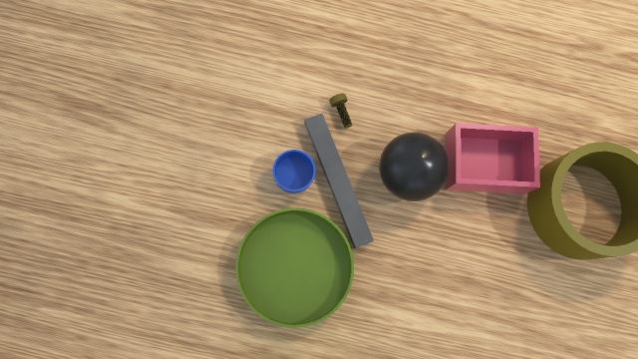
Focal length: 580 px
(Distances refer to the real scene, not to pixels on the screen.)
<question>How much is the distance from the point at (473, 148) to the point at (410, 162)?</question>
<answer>3 inches</answer>
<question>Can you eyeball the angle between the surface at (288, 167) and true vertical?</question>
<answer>90 deg</answer>
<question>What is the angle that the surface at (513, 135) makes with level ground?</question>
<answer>88 deg</answer>
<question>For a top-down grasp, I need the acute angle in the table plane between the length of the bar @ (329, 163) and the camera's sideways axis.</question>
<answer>69 deg</answer>
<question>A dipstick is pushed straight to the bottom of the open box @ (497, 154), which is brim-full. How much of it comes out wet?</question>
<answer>1 inch</answer>
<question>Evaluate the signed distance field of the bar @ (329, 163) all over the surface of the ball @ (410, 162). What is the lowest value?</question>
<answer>1 inch</answer>
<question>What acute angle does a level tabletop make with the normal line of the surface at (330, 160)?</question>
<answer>90 deg</answer>
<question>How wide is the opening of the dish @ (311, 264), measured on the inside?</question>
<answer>4 inches</answer>
